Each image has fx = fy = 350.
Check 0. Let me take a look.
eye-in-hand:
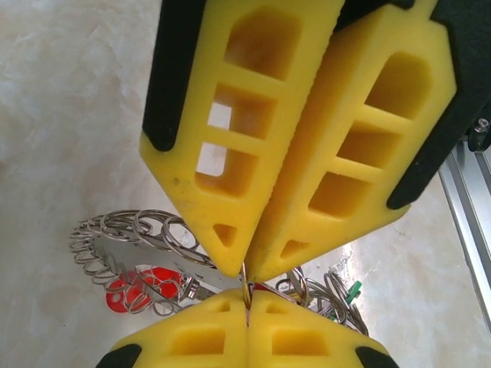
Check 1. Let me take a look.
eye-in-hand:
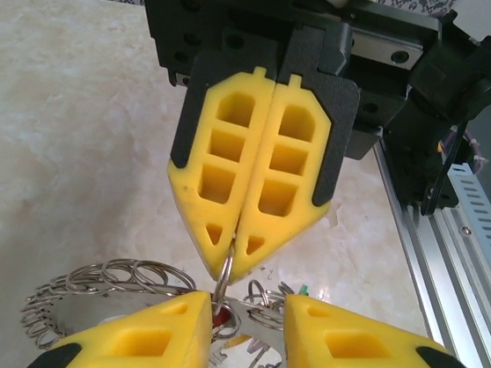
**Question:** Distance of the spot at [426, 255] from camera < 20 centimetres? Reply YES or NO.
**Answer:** NO

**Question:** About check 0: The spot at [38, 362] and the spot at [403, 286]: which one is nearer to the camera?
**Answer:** the spot at [38, 362]

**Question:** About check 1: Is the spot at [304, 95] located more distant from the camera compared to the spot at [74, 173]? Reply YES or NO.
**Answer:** NO

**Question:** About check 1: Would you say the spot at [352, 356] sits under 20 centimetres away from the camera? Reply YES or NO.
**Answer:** YES

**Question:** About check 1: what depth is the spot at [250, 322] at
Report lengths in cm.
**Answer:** about 12.3 centimetres

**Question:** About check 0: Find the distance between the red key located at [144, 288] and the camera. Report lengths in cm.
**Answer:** about 21.8 centimetres

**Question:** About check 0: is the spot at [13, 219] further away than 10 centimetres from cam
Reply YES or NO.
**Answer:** YES

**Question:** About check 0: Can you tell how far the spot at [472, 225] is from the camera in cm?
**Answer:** about 27.7 centimetres

